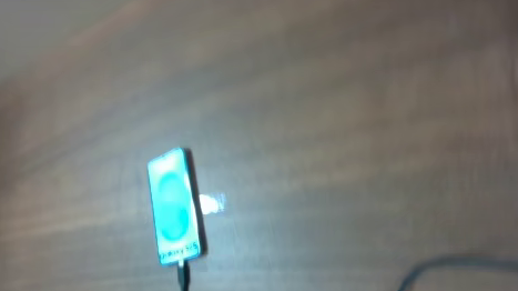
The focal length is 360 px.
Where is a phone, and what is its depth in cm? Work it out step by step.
Position in the image: (172, 189)
Edge pixels: (168, 151), (181, 261)
Span in the image = sqrt((181 - 168)^2 + (261 - 151)^2) = 111 px
Physical span ≈ 14.8 cm
Distance from the camera = focal length * physical span / span in the image = 360 * 14.8 / 111 = 48.0 cm
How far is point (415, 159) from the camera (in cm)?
32.9
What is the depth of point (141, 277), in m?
0.49
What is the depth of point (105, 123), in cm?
58.9
